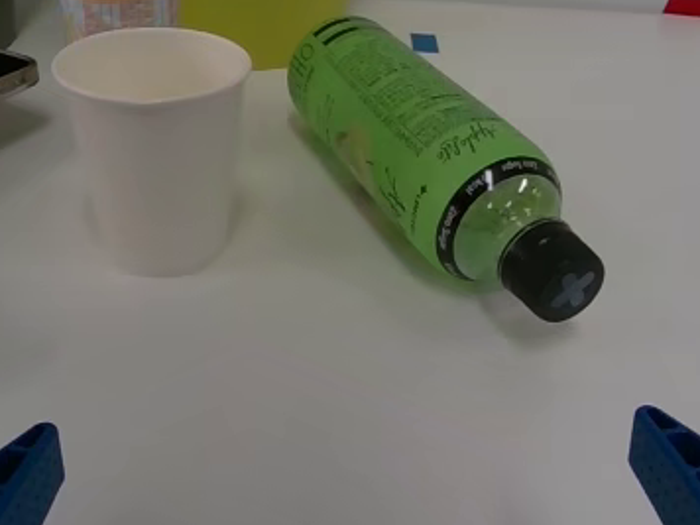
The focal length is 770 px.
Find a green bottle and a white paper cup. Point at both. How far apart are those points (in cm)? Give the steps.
Green bottle: pixel (468, 193), depth ~ 28.4 cm
White paper cup: pixel (158, 136), depth ~ 26.6 cm
Gap in the image plane ~ 11.1 cm
Depth gap = 28.4 - 26.6 = 1.8 cm
Distance = sqrt(gap in the image plane**2 + depth gap**2) = sqrt(11.1**2 + 1.8**2) = 11.2 cm
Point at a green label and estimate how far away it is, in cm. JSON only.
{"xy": [423, 148], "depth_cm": 30.2}
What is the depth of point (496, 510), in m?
0.230
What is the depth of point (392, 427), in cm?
25.4
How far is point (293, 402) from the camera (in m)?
0.261
